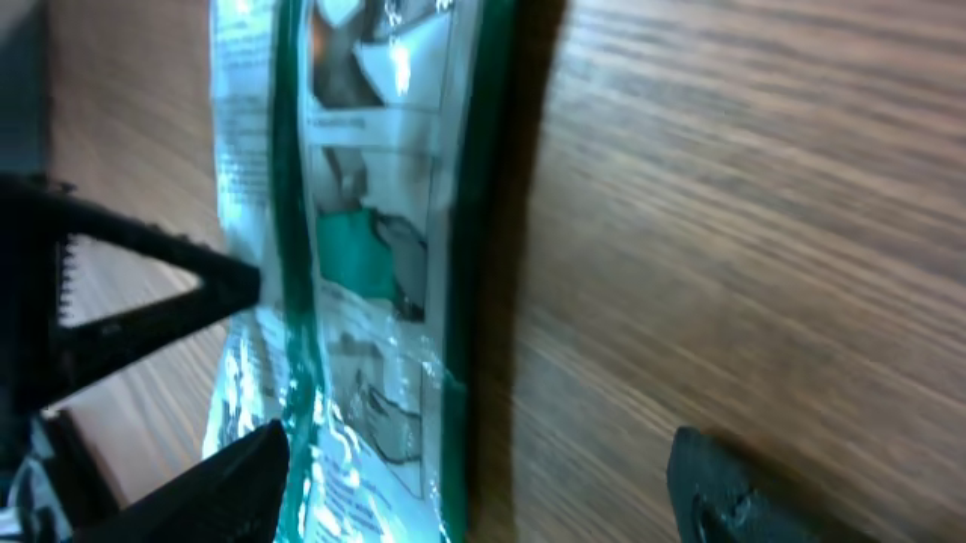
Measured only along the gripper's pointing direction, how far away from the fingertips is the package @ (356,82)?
Approximately 5.6 cm
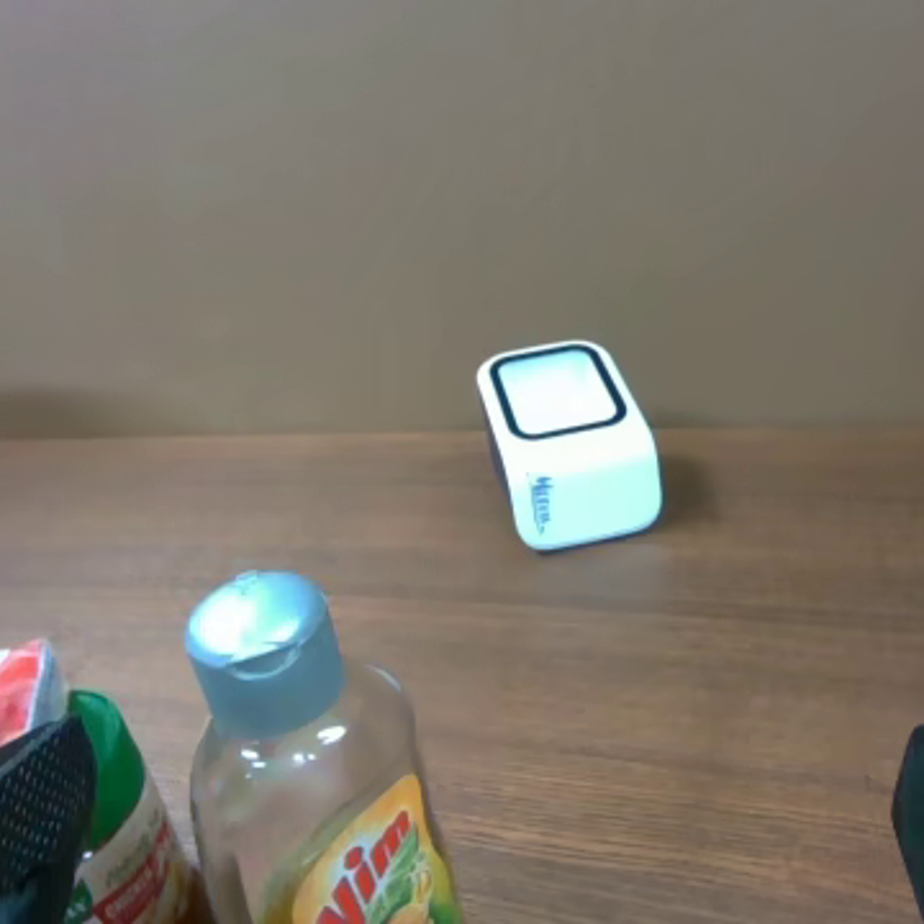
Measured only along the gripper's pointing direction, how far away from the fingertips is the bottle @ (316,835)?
Approximately 6.2 cm
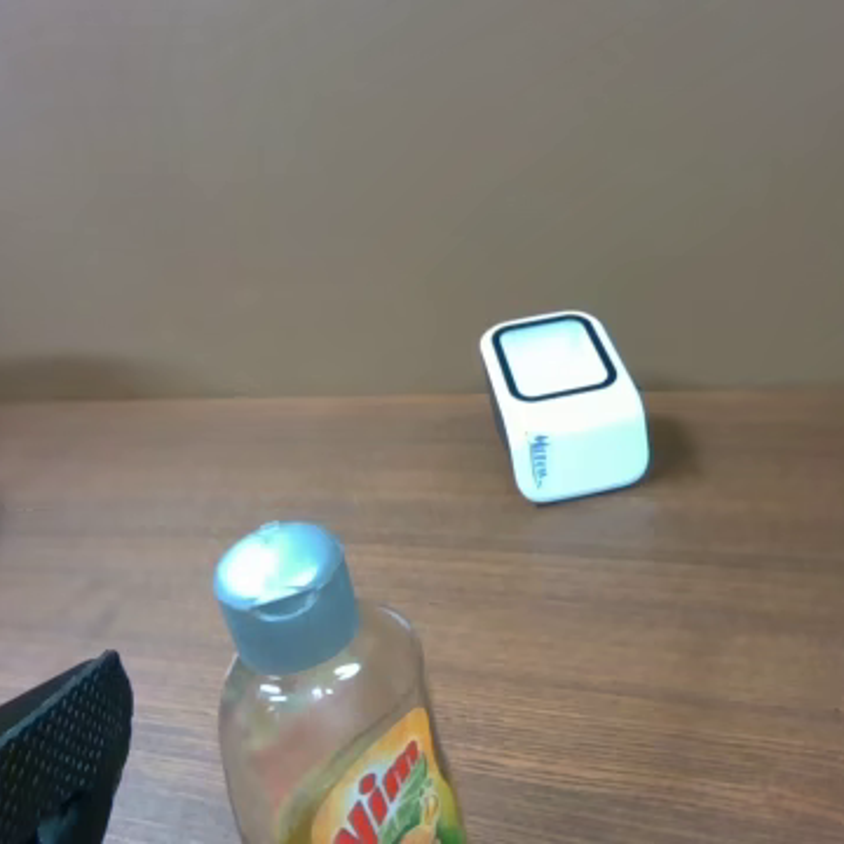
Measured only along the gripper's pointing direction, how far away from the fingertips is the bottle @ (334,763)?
Approximately 6.2 cm
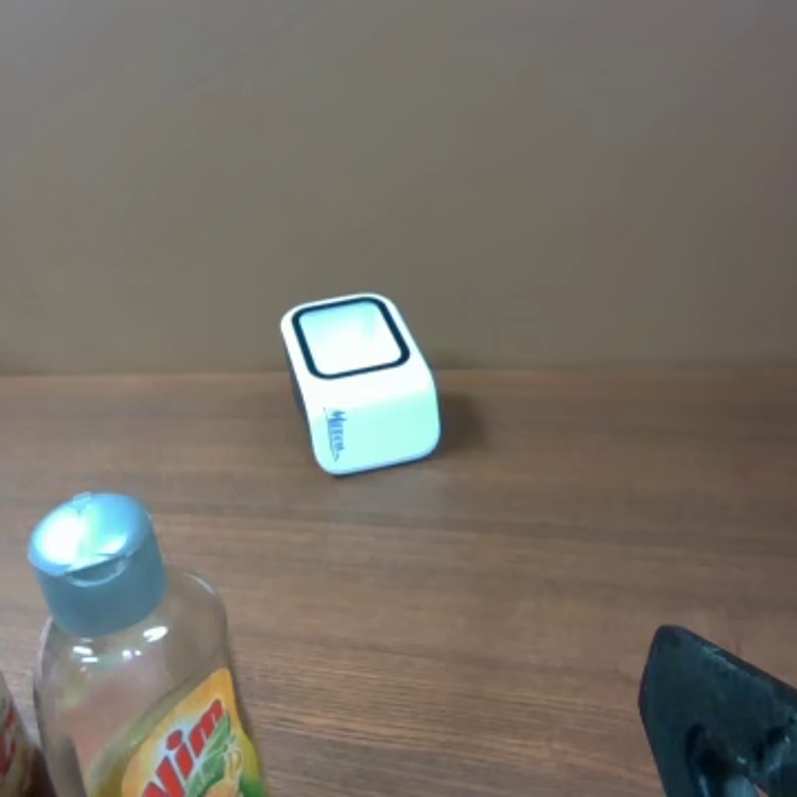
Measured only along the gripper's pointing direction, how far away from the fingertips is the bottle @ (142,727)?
Approximately 6.2 cm
